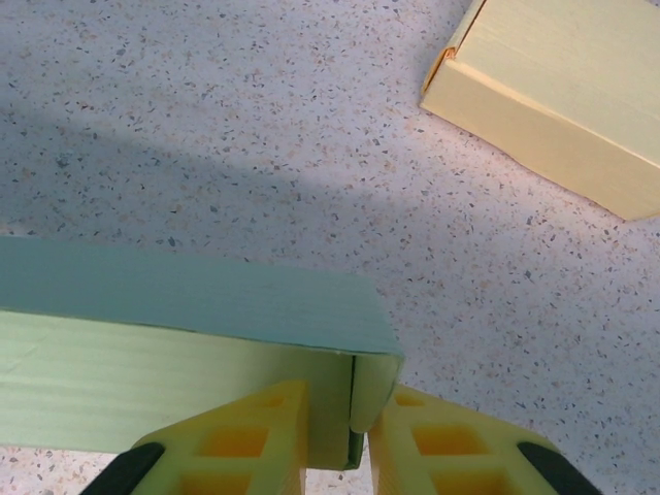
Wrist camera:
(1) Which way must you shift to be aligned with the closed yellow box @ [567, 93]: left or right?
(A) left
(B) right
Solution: (B) right
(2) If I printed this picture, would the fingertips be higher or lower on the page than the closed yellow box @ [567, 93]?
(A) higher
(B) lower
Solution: (B) lower
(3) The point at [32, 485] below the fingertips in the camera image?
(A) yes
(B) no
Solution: (A) yes
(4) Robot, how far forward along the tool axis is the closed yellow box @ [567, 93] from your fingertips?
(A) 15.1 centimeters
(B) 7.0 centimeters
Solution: (A) 15.1 centimeters
